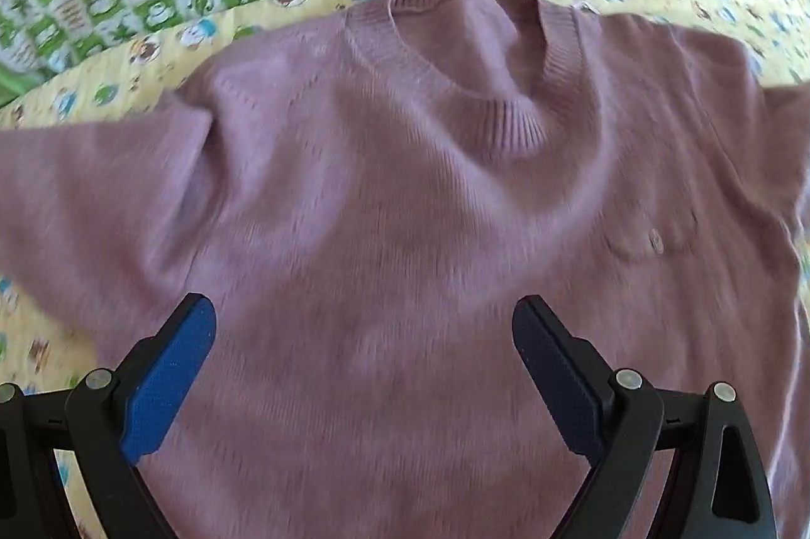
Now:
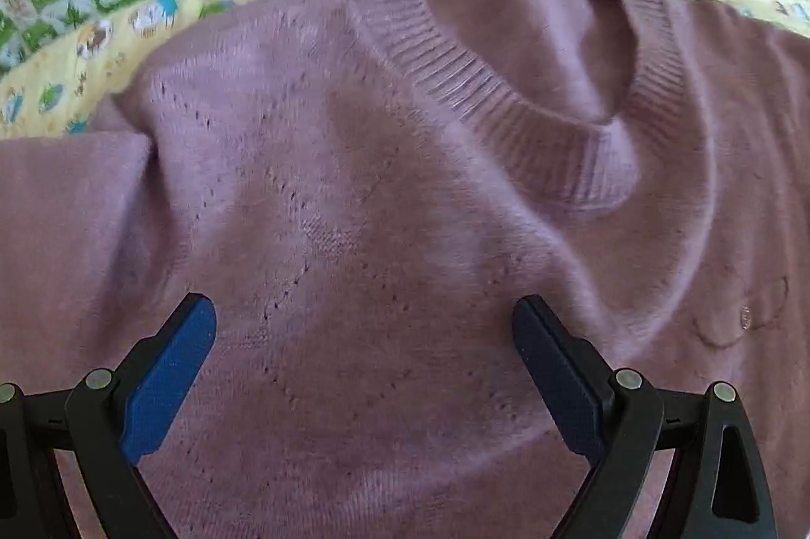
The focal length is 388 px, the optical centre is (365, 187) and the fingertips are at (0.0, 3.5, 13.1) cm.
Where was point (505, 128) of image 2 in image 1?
[448, 106]
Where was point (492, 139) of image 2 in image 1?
[440, 113]
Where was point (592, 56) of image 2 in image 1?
[515, 61]
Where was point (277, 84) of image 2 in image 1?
[300, 81]
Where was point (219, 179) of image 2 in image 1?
[261, 141]
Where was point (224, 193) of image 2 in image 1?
[264, 151]
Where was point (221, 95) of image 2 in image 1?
[262, 88]
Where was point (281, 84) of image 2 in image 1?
[302, 81]
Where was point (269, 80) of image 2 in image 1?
[294, 78]
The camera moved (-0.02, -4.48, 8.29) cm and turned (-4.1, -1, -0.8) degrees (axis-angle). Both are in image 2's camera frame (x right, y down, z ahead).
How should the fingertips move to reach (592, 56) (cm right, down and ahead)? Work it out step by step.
Same point in image 1: (515, 61)
Lens distortion: too large to triangulate
Estimated depth: about 15.8 cm
Right of the camera: about 11.1 cm
Down from the camera: about -6.4 cm
From the fingertips = (right, down, depth) - fingertips = (11.1, -6.4, 15.8) - (0.0, 3.5, 13.1) = (11.1, -9.9, 2.7) cm
Between the fingers? no
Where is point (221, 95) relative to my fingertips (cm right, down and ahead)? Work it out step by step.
Same point in image 1: (262, 88)
Lens distortion: small
Corrected for the turn = (262, 88) rotated by (4.1, 1, 0.8) degrees = (269, 57)
Parallax in x = 269 - 221 = 48 px
Pixels from centre = 269 - 365 = -96 px
Depth = (focal length * move right - pixels from centre * move ahead) / parallax = (388 * (-0.02) - (-96) * 8.29) / 48 = (-7.76 - (-795.84)) / 48 = 788.08 / 48 = 16.4 cm
Right of the camera: about -6.6 cm
Down from the camera: about -4.2 cm
From the fingertips = (right, down, depth) - fingertips = (-6.6, -4.2, 16.4) - (0.0, 3.5, 13.1) = (-6.6, -7.7, 3.3) cm
Between the fingers? no
